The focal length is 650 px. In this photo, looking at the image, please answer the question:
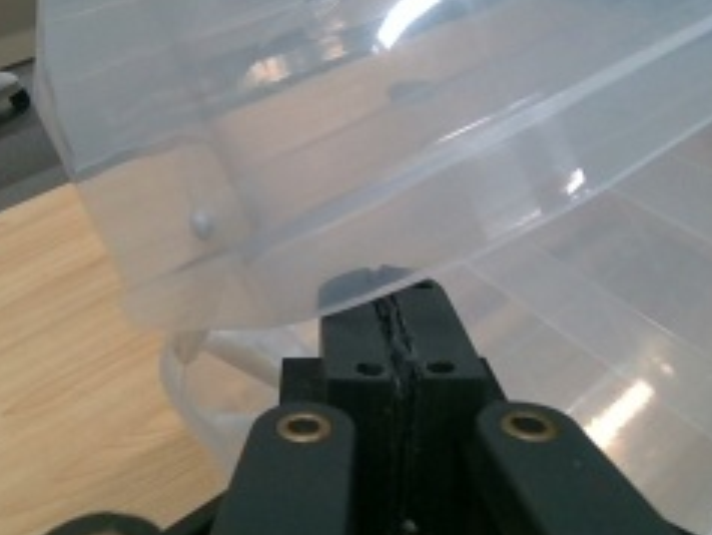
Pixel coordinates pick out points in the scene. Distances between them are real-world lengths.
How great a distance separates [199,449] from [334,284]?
226 mm

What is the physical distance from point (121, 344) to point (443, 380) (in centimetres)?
31.7

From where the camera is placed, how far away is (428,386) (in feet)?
0.263

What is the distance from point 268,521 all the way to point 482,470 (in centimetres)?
2.6

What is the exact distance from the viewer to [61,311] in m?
0.378

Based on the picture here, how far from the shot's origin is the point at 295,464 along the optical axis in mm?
66

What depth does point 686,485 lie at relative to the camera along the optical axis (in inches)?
11.06

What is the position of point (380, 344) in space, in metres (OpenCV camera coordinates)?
(0.003, 0.011, 0.090)

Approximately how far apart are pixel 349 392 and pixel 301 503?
0.022 meters

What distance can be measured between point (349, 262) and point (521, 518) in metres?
0.064

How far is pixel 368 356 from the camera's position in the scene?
0.284 feet

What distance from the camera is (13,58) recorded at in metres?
1.257

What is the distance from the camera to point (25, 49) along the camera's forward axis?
126.5 cm

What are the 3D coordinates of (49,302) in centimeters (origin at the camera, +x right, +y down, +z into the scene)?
(-18.8, 2.1, 38.4)

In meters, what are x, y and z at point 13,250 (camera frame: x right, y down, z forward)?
(-0.231, -0.011, 0.421)

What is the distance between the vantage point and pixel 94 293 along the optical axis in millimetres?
390

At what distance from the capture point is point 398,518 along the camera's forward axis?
84 millimetres
